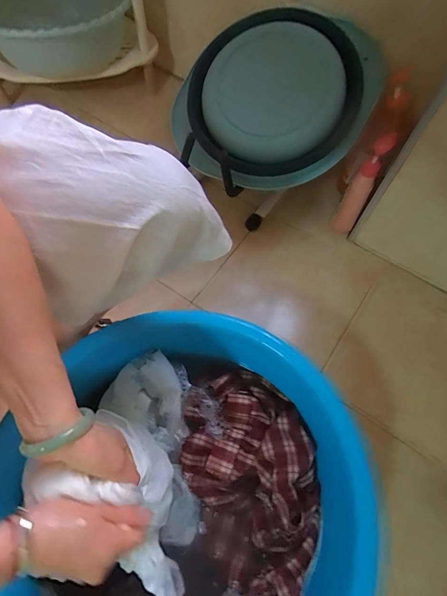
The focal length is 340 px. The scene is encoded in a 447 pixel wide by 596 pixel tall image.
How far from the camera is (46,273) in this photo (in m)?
0.334

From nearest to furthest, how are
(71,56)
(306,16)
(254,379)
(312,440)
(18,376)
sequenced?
(18,376) → (312,440) → (254,379) → (306,16) → (71,56)

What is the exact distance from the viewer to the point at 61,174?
1.000 feet

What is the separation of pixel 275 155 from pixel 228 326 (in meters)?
0.365

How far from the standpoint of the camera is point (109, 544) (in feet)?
1.021

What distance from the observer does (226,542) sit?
49.8 centimetres

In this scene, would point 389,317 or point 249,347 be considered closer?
point 249,347

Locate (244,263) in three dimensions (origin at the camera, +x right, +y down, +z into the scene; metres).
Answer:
(0.049, -0.079, 0.783)

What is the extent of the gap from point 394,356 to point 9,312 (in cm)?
68.0

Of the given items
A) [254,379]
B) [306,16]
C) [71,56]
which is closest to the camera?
[254,379]

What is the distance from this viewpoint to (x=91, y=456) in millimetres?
324

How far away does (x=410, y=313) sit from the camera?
2.404 ft

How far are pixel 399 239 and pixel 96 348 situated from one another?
64.7 cm

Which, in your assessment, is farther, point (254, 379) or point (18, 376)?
point (254, 379)

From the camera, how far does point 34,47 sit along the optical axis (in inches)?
30.51

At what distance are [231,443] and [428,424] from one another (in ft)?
1.268

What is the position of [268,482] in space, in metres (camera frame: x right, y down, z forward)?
(0.065, 0.268, 0.495)

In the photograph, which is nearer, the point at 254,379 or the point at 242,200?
the point at 254,379

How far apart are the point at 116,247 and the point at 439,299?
721 millimetres

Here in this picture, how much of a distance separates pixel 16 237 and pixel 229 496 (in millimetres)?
454

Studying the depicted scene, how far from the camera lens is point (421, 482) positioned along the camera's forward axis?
58.2cm

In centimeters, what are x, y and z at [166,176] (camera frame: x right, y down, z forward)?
(-5.2, -11.3, 31.5)

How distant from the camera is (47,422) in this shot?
30.7cm
